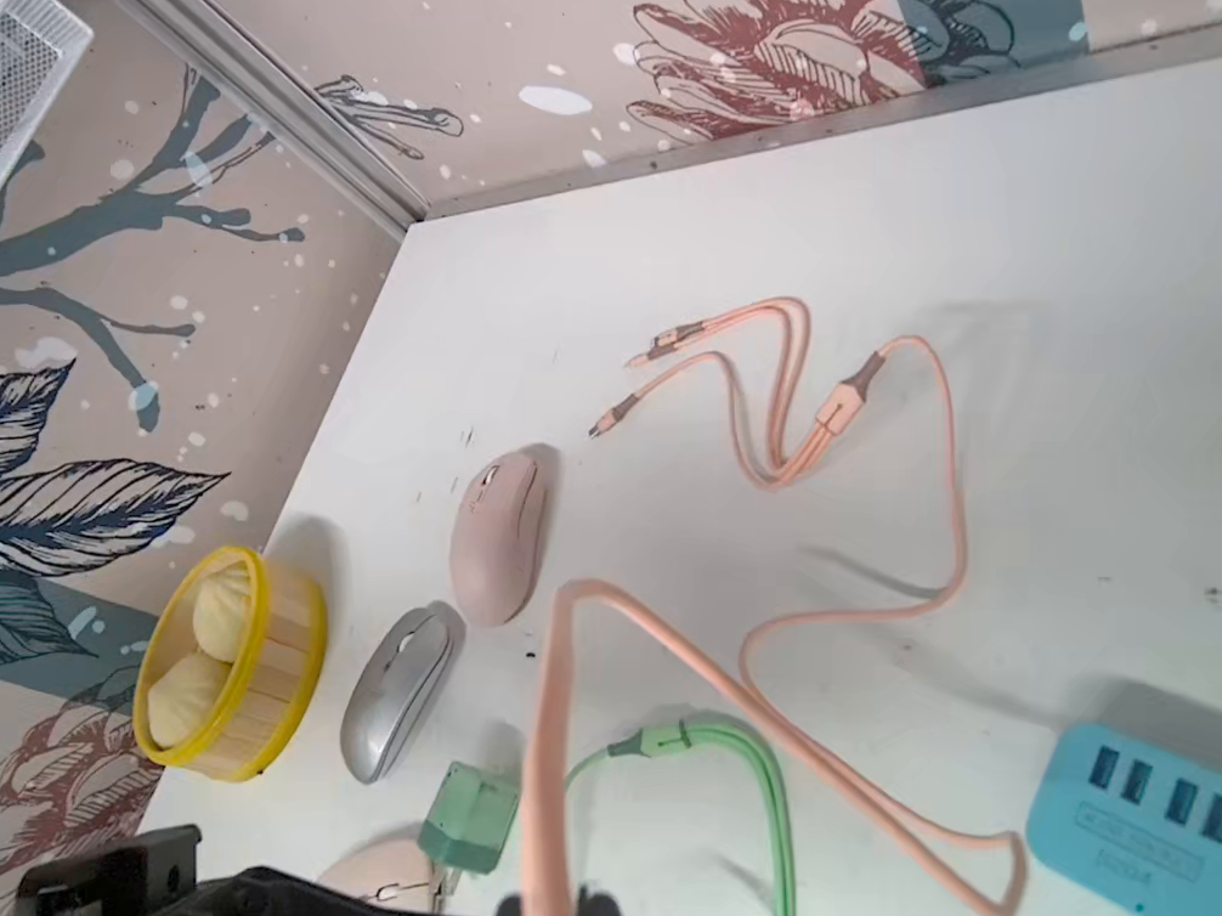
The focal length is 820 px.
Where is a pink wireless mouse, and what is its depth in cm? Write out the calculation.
Location: (502, 518)
Edges: (453, 531), (541, 542)
Span in pixels = √((541 − 453)² + (542 − 531)²) = 89 px
Actual span ≈ 5.7 cm
Distance from the camera = focal length × actual span ÷ span in pixels = 820 × 5.7 ÷ 89 = 52.5 cm
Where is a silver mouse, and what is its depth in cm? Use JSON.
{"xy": [405, 674], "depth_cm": 53.5}
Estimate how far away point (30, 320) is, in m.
0.681
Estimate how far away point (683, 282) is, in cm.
54.8
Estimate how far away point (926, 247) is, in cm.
43.6
